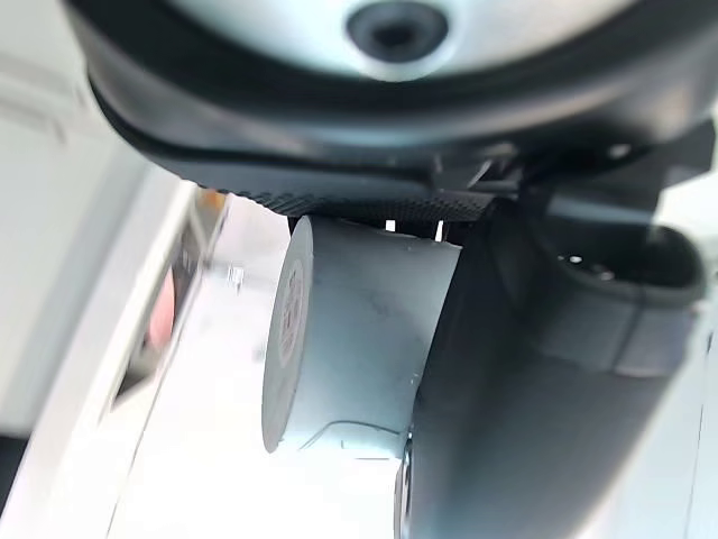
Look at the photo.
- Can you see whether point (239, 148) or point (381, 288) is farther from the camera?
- point (381, 288)
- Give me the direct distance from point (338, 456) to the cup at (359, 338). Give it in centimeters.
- approximately 2.8 centimeters
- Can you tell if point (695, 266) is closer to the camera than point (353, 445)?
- yes
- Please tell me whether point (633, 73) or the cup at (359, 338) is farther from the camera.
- the cup at (359, 338)
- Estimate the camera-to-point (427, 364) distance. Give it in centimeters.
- approximately 7.2 centimeters
